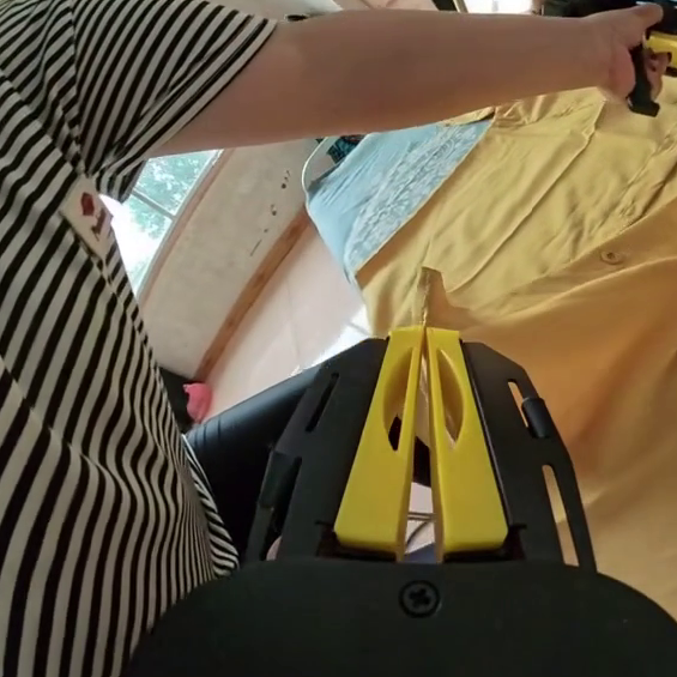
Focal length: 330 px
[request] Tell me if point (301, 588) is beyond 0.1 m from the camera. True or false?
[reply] false
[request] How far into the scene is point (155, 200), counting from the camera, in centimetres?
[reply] around 335.8 cm
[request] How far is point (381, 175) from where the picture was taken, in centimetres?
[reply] around 83.6 cm
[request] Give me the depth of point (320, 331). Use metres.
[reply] around 2.290 m
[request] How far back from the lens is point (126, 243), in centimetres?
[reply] around 352.2 cm
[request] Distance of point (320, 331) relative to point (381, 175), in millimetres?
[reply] around 1522 mm
